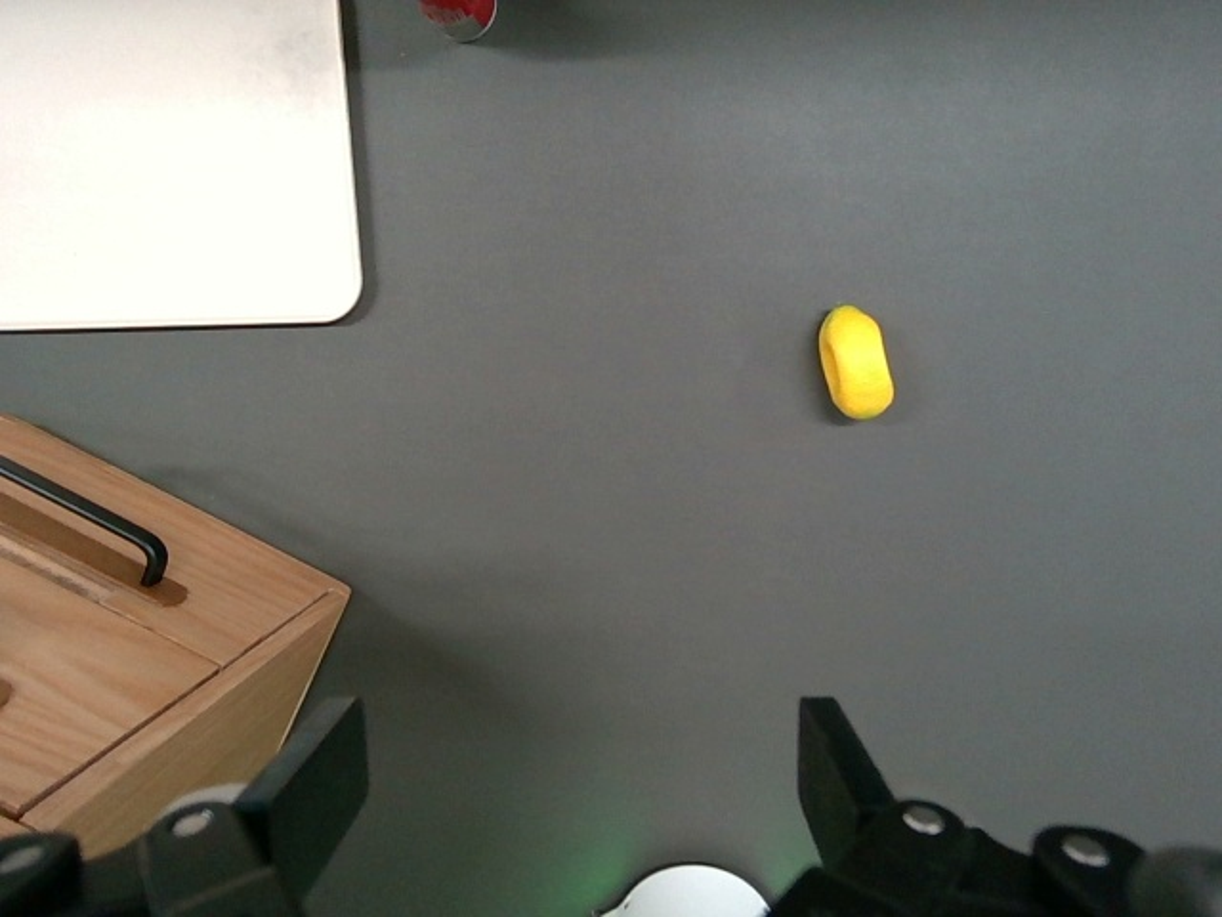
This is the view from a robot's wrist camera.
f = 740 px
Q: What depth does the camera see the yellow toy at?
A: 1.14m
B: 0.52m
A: B
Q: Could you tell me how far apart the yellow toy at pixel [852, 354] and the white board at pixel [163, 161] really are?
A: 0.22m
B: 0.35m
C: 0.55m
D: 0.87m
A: C
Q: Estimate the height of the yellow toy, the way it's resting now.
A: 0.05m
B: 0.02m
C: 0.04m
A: A
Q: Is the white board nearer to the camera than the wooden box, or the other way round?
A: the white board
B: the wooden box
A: B
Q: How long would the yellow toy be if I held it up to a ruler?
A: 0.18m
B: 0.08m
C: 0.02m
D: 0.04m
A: B
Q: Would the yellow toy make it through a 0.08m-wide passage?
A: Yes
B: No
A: A
